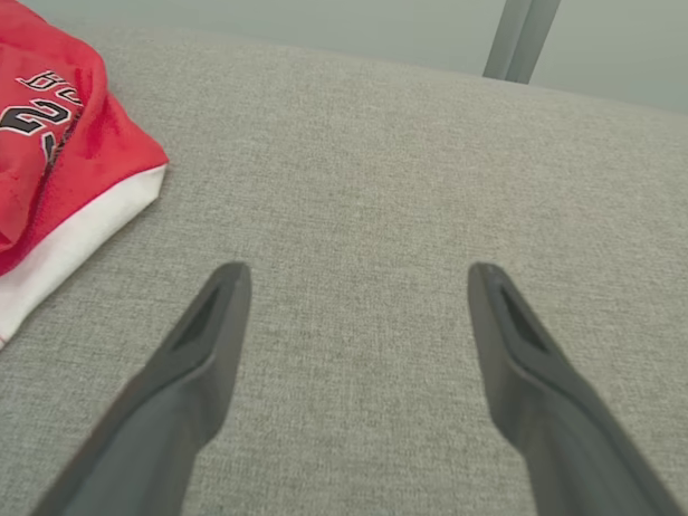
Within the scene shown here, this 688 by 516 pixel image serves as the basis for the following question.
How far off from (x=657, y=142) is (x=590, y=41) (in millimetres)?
412

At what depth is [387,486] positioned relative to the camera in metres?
0.164

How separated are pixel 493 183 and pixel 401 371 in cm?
13.3

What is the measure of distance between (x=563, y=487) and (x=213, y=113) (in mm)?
273

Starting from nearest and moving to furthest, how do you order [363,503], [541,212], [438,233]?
1. [363,503]
2. [438,233]
3. [541,212]

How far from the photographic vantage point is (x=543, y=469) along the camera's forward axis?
0.073 metres

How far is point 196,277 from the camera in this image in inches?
8.18

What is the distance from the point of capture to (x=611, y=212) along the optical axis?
10.99 inches

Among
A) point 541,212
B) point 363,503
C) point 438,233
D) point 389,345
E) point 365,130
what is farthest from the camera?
point 365,130

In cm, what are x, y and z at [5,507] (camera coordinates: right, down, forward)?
(-9.2, 6.8, 14.5)

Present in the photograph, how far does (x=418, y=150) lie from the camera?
0.298m

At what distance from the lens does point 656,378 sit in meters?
0.204

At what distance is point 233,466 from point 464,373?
85 millimetres

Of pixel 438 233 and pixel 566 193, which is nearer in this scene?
pixel 438 233

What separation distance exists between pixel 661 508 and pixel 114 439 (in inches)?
2.58

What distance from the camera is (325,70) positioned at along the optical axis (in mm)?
371

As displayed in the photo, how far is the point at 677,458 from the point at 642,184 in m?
0.175

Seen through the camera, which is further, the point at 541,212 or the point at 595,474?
the point at 541,212

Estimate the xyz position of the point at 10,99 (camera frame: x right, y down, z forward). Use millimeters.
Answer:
(-134, -64, 216)

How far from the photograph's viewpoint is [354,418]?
0.581 ft

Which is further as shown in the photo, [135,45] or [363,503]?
[135,45]

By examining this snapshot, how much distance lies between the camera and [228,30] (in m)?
0.701

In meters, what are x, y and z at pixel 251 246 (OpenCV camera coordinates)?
(-0.037, -0.005, 0.223)
